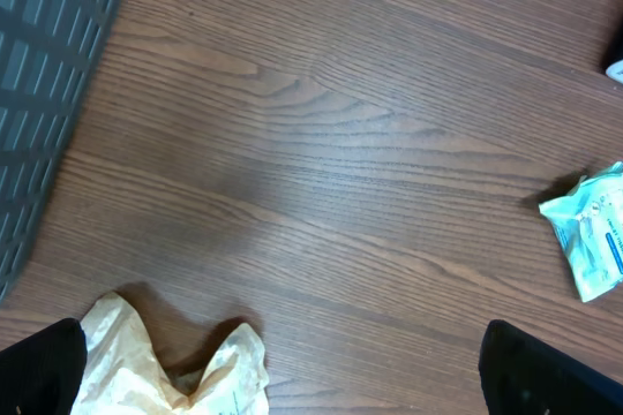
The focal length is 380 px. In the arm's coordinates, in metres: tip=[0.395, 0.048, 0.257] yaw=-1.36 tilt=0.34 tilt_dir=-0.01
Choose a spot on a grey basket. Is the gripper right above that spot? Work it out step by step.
Grey basket: at (2, 53)
Going straight down, the gripper lands at: (256, 209)
Gap right in the picture ≈ -0.128 m
Gap up in the picture ≈ 0.098 m
Picture right, in the arm's axes = (cos(yaw), sin(yaw)) = (cos(-1.36), sin(-1.36)) = (0.209, -0.978)
Picture up, in the arm's axes = (-sin(yaw), cos(yaw)) = (0.978, 0.209)
Move = gap right * picture right + gap up * picture up = -0.128 * (0.209, -0.978) + 0.098 * (0.978, 0.209) = (0.069, 0.146) m
Goal = tip + move = (0.395, 0.048) + (0.069, 0.146) = (0.464, 0.194) m
Length of the move = sqrt(0.069^2 + 0.146^2) = 0.161 m
Lined up (within 0.02 m)? 0.161 >= 0.02, so no
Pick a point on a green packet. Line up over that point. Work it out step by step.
Green packet: at (592, 214)
Going straight down, the gripper lands at: (256, 209)
Gap right in the picture ≈ 0.312 m
Gap up in the picture ≈ 0.000 m
Picture right, in the arm's axes = (cos(yaw), sin(yaw)) = (cos(-1.36), sin(-1.36)) = (0.209, -0.978)
Picture up, in the arm's axes = (-sin(yaw), cos(yaw)) = (0.978, 0.209)
Move = gap right * picture right + gap up * picture up = 0.312 * (0.209, -0.978) + 0.000 * (0.978, 0.209) = (0.065, -0.305) m
Goal = tip + move = (0.395, 0.048) + (0.065, -0.305) = (0.460, -0.257) m
Length of the move = sqrt(0.065^2 + (-0.305)^2) = 0.312 m
Lined up to begin with (within 0.02 m)? 0.312 >= 0.02, so no
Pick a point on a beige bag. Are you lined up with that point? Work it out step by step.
Beige bag: at (126, 385)
Going straight down, the gripper lands at: (256, 209)
Gap right in the picture ≈ -0.110 m
Gap up in the picture ≈ -0.141 m
Picture right, in the arm's axes = (cos(yaw), sin(yaw)) = (cos(-1.36), sin(-1.36)) = (0.209, -0.978)
Picture up, in the arm's axes = (-sin(yaw), cos(yaw)) = (0.978, 0.209)
Move = gap right * picture right + gap up * picture up = -0.110 * (0.209, -0.978) + (-0.141) * (0.978, 0.209) = (-0.161, 0.078) m
Goal = tip + move = (0.395, 0.048) + (-0.161, 0.078) = (0.234, 0.126) m
Length of the move = sqrt((-0.161)^2 + 0.078^2) = 0.179 m
Lined up (within 0.02 m)? 0.179 >= 0.02, so no
